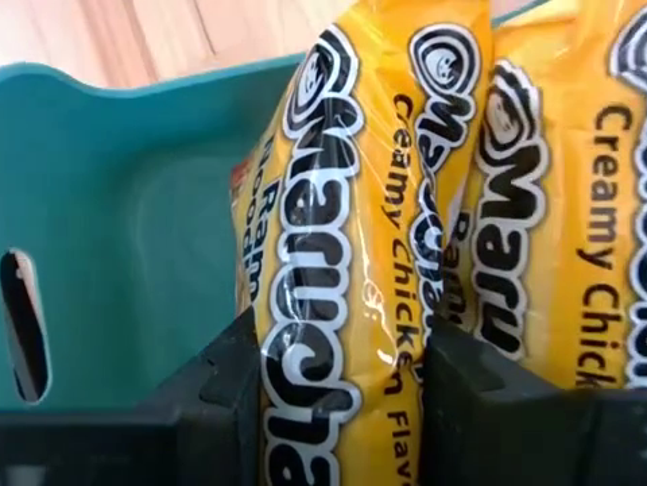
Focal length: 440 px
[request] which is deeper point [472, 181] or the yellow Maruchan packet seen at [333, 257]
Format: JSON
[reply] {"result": "point [472, 181]"}
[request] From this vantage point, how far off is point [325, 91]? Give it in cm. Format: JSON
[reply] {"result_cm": 7.6}
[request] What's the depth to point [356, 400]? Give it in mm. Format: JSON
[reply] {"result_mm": 69}
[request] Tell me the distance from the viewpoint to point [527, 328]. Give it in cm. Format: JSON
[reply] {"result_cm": 8.4}
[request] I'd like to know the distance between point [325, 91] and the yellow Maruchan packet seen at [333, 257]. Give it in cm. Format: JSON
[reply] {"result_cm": 2.9}
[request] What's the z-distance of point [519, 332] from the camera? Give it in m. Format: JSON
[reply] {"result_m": 0.085}
